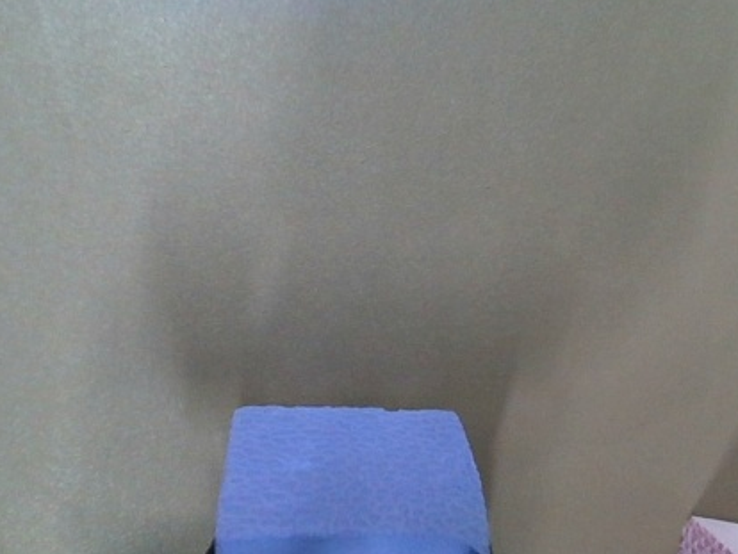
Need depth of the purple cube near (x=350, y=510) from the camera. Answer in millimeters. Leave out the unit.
131
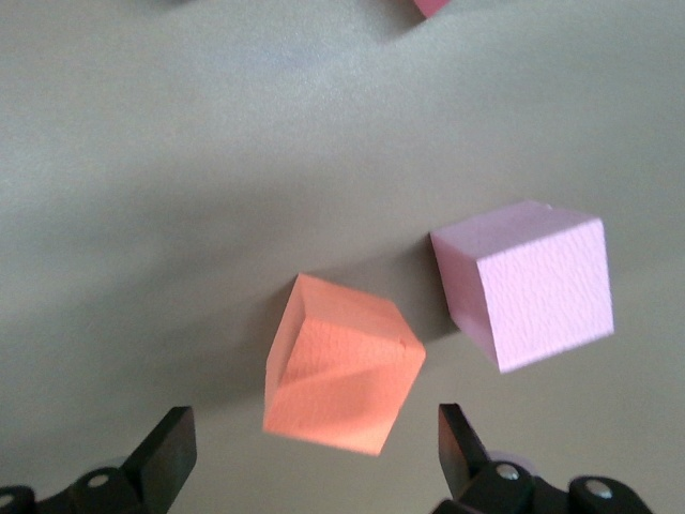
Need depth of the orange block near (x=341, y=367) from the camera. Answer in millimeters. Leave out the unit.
182
